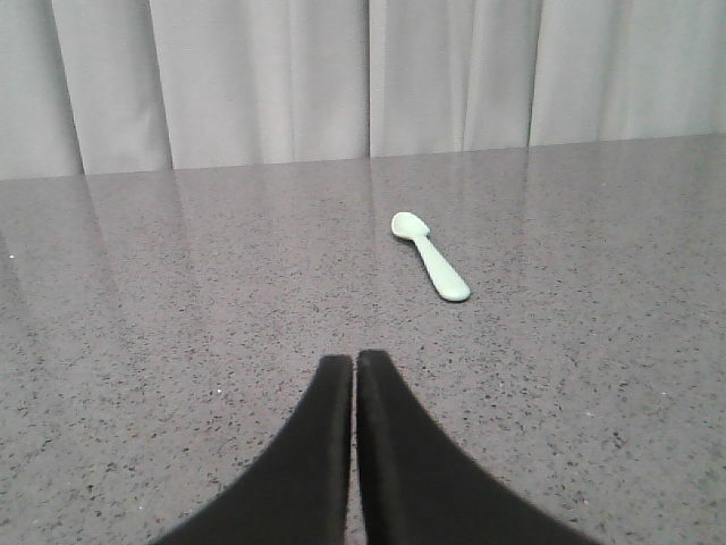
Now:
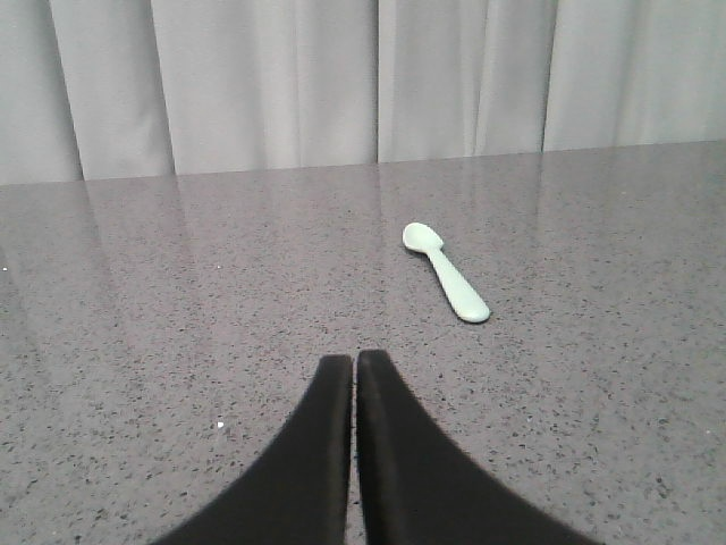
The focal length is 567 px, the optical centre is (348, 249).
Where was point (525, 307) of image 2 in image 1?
[504, 287]
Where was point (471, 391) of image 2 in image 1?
[449, 360]
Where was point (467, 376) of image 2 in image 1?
[447, 348]
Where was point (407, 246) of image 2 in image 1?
[396, 234]
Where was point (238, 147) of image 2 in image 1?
[234, 142]
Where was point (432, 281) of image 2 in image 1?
[418, 265]
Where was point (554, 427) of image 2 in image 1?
[523, 390]
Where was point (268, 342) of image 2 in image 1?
[263, 320]
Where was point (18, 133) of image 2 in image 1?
[21, 129]
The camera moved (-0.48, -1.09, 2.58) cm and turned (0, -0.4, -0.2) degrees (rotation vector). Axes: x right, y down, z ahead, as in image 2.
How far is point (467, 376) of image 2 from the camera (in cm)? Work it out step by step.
Same point in image 1: (447, 348)
Lens distortion: small
Corrected for the turn = (447, 348) rotated by (0, 0.4, 0.2) degrees = (451, 348)
Disparity in y = 348 - 376 = -28 px
Pixels from centre = 348 - 249 = 99 px
Depth = (focal length * move down - pixels from centre * move ahead) / disparity = (567 * (-1.09) - 99 * 2.58) / (-28) = (-618.03 - 255.42) / (-28) = -873.45 / (-28) = 31.2 cm
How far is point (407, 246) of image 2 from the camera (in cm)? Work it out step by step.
Same point in image 1: (396, 234)
Lens distortion: small
Corrected for the turn = (396, 234) rotated by (0, 0.4, 0.2) degrees = (400, 234)
Disparity in y = 234 - 246 = -12 px
Pixels from centre = 234 - 249 = -15 px
Depth = (focal length * move down - pixels from centre * move ahead) / disparity = (567 * (-1.09) - (-15) * 2.58) / (-12) = (-618.03 - (-38.7)) / (-12) = -579.33 / (-12) = 48.3 cm
